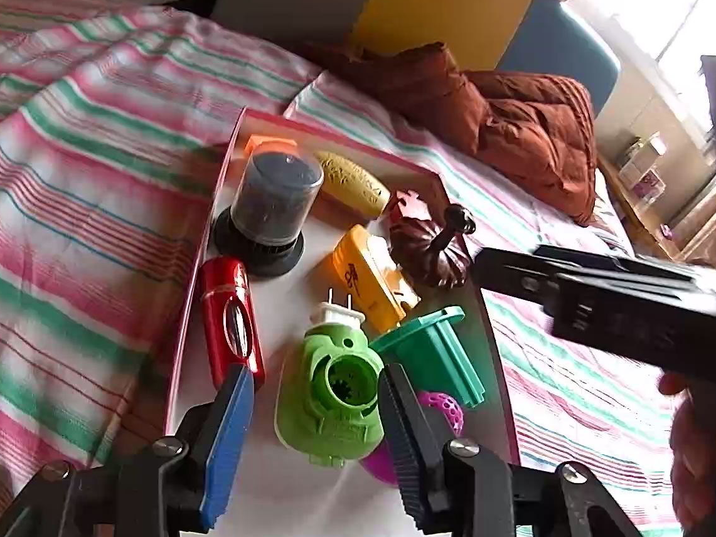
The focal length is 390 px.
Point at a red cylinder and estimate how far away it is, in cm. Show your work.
Location: (230, 340)
Endpoints: (204, 328), (254, 320)
Size in the image = √((254 − 204)² + (328 − 320)²) = 51 px
Physical size ≈ 2.4 cm
Depth = focal length × physical size / size in the image = 390 × 2.4 / 51 = 18.4 cm
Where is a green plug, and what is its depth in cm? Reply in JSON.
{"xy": [328, 396], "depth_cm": 15.8}
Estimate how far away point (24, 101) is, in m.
0.250
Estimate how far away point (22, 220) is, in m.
0.191
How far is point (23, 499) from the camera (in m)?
0.051
